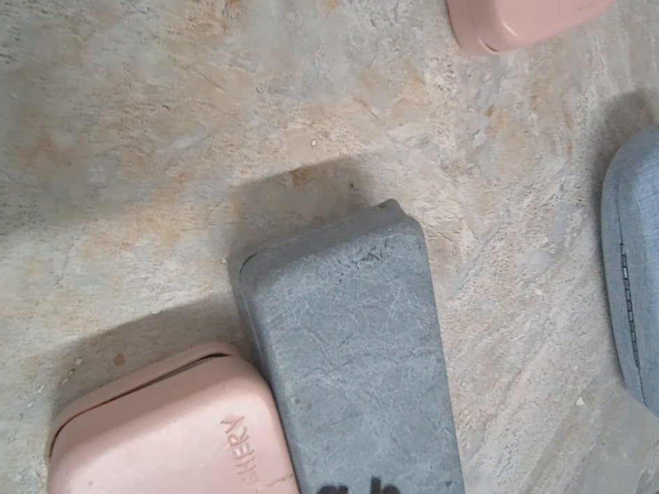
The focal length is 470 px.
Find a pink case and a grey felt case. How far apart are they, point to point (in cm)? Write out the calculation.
Pink case: at (172, 482), depth ≈ 14.5 cm
Grey felt case: at (335, 295), depth ≈ 15.4 cm
Gap across the image ≈ 7.3 cm
Depth gap = 15.4 − 14.5 = 0.9 cm
Distance = √(gap across the image² + depth gap²) = √(7.3² + 0.9²) = 7.4 cm
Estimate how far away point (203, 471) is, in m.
0.149
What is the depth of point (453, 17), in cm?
18.5
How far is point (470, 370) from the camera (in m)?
0.230
